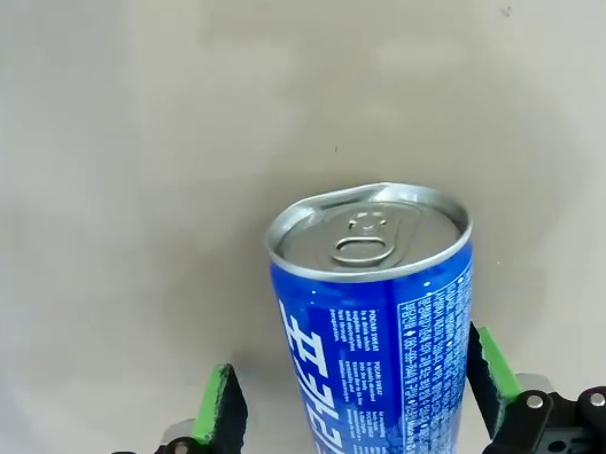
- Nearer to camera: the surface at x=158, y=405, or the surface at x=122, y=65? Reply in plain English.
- That would be the surface at x=122, y=65.
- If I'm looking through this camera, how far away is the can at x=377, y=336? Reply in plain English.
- That's 3.5 inches.
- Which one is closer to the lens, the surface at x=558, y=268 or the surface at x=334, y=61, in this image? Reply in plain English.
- The surface at x=334, y=61, it seems.
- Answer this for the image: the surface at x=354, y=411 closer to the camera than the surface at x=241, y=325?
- yes
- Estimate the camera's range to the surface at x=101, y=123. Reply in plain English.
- I'd estimate 4.5 inches.
